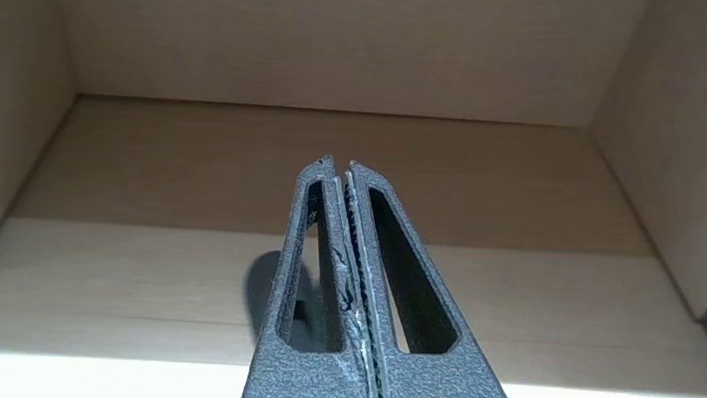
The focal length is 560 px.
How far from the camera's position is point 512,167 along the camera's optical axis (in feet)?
3.929

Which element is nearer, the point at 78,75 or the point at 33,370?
the point at 33,370

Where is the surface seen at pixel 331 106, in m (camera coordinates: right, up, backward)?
(-0.053, 0.208, -1.269)

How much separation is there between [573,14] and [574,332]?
617mm

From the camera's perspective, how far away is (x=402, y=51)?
118.1 centimetres

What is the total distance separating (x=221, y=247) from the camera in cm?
95.3

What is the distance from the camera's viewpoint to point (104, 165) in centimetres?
106.3

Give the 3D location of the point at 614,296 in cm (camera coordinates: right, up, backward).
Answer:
(42.7, -16.1, -97.3)

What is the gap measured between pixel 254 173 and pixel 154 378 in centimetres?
45.8

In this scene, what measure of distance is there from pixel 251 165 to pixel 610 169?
74.3cm

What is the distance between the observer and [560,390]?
836 millimetres

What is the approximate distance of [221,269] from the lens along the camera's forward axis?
0.919 m

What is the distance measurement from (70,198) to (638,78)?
3.623 ft

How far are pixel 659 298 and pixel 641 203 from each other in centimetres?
20.4

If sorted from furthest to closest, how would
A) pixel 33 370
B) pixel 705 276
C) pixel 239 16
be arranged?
pixel 239 16
pixel 705 276
pixel 33 370

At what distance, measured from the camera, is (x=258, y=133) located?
3.896 ft

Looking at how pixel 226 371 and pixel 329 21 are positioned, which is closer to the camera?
pixel 226 371

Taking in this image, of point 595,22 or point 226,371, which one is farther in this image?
point 595,22

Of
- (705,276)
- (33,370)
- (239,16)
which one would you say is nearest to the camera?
(33,370)

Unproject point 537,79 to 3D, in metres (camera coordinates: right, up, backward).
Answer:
(0.385, 0.253, -1.234)

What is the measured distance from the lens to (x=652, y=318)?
94.9cm

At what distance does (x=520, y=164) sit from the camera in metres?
1.205

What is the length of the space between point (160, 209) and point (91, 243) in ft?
0.440
